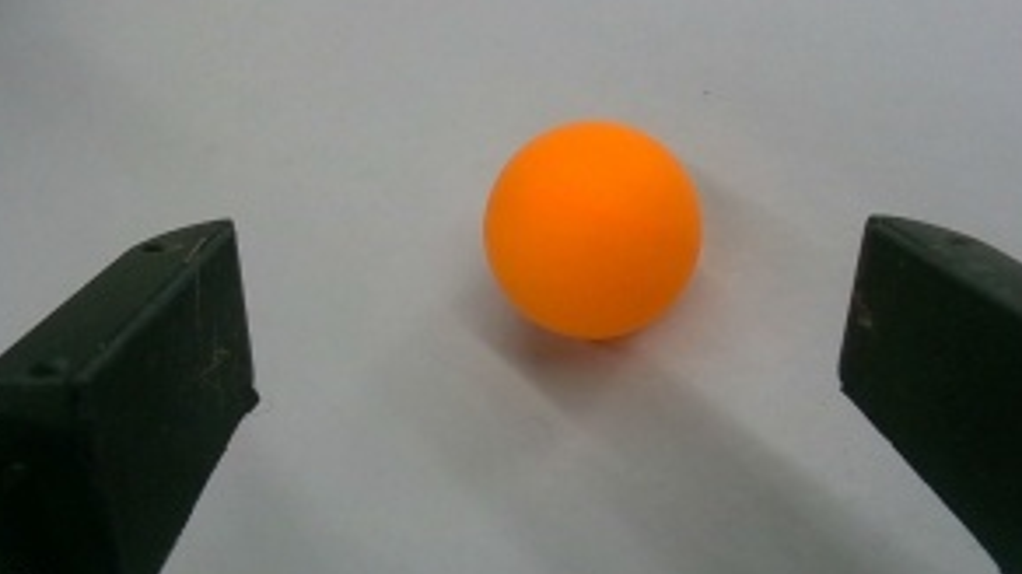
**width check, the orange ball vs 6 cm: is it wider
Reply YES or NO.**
NO

